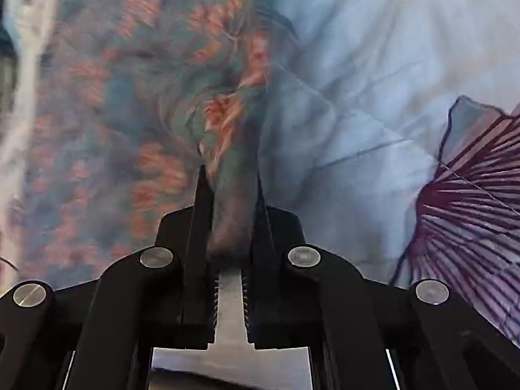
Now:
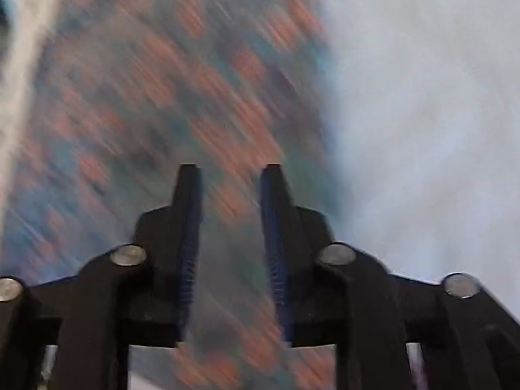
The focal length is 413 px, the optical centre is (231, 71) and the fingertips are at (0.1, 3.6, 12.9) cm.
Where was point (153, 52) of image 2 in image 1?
out of view
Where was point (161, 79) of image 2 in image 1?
[152, 2]
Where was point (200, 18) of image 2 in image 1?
out of view
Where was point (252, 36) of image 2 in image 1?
out of view
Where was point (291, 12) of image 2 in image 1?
out of view
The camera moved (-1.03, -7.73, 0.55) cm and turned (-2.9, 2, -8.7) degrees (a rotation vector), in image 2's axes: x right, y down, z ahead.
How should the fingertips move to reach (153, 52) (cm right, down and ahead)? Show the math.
Same point in image 1: out of view, so can't triangulate
Estimated depth ≈ 28.9 cm
Right of the camera = (x − centre x) × depth / focal length = (153 − 231) × 28.9 / 413 = -5.5 cm
Down from the camera = (y − centre y) × depth / focal length = (52 − 71) × 28.9 / 413 = -1.3 cm
Offset = (right, down, depth) − fingertips = (-5.5, -1.3, 28.9) − (0.1, 3.6, 12.9) = (-5.6, -4.9, 16.0) cm
Would closing now pinch that exact spot? no
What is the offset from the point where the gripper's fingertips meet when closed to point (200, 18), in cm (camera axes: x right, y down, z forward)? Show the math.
Same point in image 1: out of view, so can't triangulate
Estimated depth ≈ 26.8 cm
Right of the camera = (x − centre x) × depth / focal length = (200 − 231) × 26.8 / 413 = -2.0 cm
Down from the camera = (y − centre y) × depth / focal length = (18 − 71) × 26.8 / 413 = -3.4 cm
Offset = (right, down, depth) − fingertips = (-2.0, -3.4, 26.8) − (0.1, 3.6, 12.9) = (-2.1, -7.0, 13.9) cm
Would closing now pinch that exact spot? no
